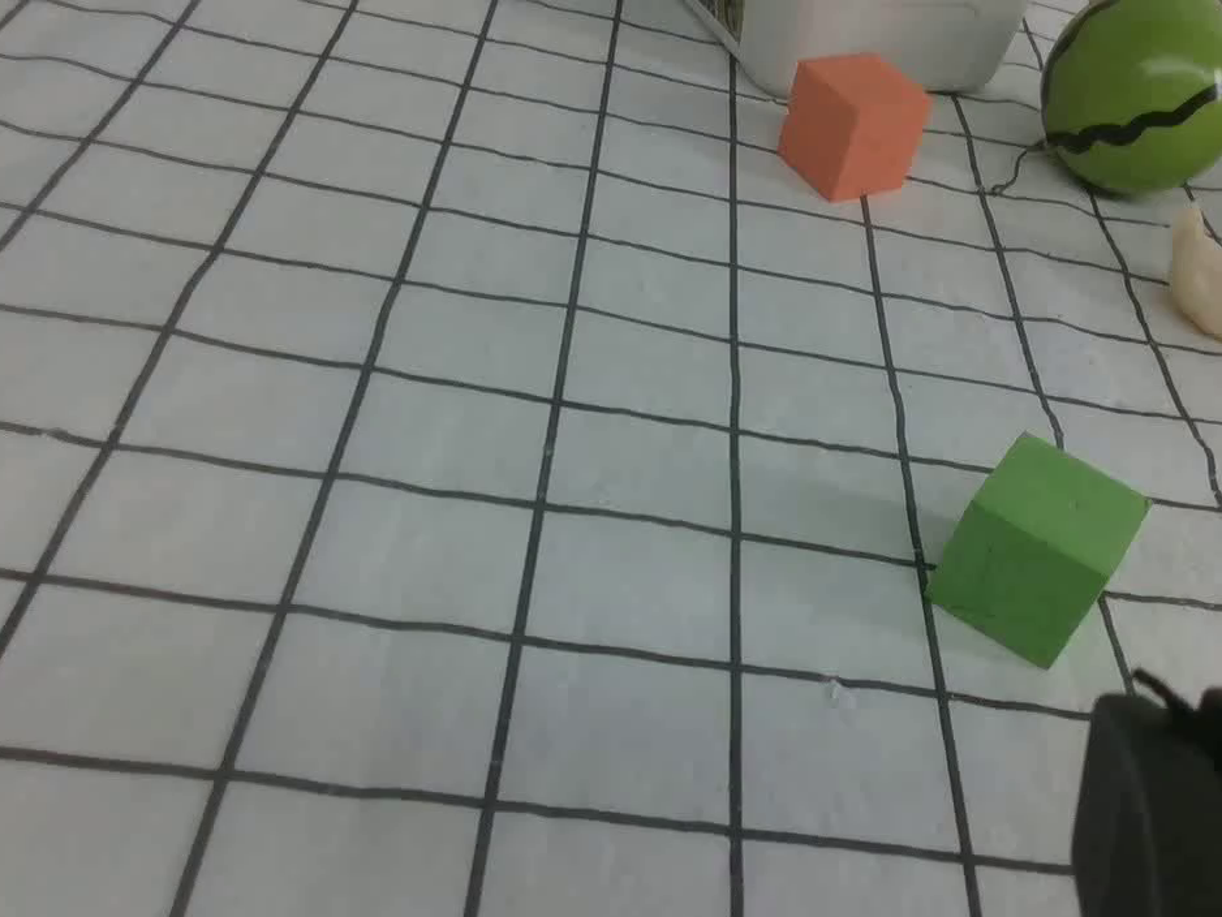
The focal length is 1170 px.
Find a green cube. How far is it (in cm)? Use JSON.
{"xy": [1053, 519], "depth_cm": 27.0}
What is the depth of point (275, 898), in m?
0.207
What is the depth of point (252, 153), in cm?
36.1
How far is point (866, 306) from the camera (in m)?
0.376
